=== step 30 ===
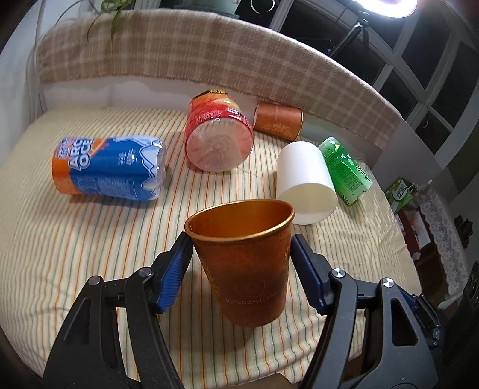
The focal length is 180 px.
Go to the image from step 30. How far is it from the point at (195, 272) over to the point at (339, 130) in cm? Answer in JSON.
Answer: {"answer_cm": 43.6}
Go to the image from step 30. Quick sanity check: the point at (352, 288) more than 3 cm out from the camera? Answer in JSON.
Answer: {"answer": true}
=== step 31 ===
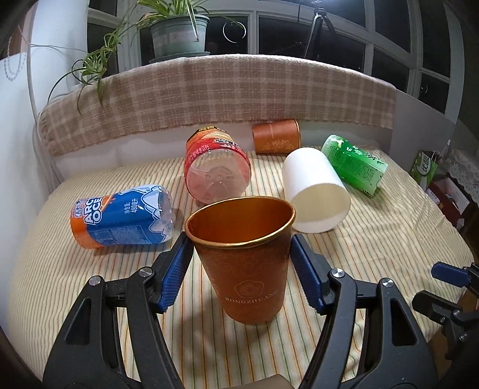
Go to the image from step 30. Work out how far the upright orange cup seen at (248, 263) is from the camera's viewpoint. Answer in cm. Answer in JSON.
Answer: {"answer_cm": 8.9}
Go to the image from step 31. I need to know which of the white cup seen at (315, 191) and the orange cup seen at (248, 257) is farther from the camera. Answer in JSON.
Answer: {"answer": "white cup"}
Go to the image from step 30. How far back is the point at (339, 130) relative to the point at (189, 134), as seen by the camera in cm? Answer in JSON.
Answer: {"answer_cm": 20.1}
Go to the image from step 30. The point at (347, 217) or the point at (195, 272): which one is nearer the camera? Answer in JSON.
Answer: {"answer": "point at (195, 272)"}
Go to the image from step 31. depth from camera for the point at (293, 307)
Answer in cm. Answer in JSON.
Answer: {"answer_cm": 14.0}
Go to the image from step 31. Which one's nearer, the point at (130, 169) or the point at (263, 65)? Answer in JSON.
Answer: {"answer": "point at (263, 65)"}
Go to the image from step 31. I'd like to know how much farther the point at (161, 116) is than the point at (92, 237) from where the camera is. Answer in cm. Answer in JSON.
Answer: {"answer_cm": 15.8}
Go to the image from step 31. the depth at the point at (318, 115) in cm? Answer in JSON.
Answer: {"answer_cm": 35.4}
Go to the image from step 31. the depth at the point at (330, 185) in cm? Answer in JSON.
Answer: {"answer_cm": 16.7}
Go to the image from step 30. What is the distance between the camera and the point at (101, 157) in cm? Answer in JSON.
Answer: {"answer_cm": 13.2}
